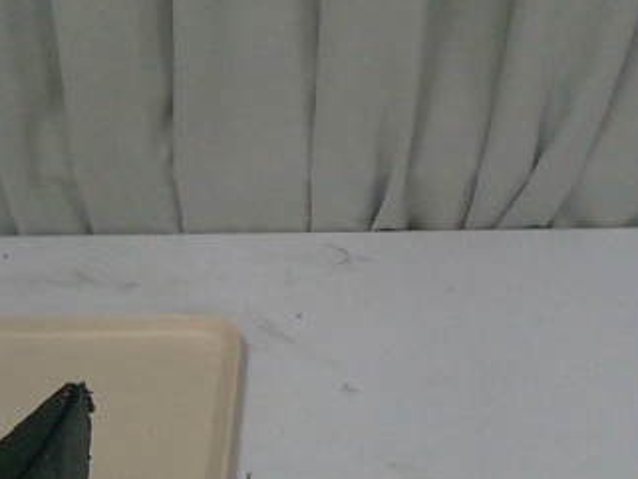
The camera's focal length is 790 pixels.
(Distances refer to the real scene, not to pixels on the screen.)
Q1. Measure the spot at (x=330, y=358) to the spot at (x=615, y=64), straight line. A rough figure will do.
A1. 0.26 metres

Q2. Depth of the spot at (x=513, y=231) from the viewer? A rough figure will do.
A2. 0.62 metres

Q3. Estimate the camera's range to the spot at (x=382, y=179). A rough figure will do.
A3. 0.58 metres

